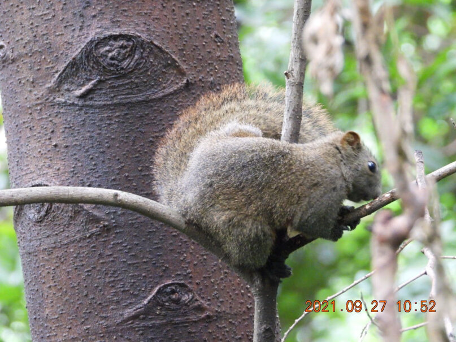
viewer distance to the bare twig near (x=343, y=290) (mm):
653
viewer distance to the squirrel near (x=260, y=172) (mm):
699
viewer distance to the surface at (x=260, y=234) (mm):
690
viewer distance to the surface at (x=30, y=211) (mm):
719
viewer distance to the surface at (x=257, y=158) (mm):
701
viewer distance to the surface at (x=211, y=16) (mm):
776
